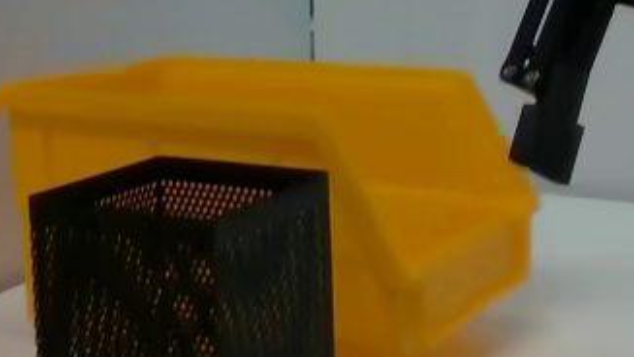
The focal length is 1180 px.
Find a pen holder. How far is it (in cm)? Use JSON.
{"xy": [181, 344], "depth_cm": 34.6}
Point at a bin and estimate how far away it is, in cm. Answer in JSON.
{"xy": [406, 158], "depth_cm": 57.7}
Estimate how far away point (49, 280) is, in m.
0.37
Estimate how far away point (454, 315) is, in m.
0.48
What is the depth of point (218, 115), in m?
0.48
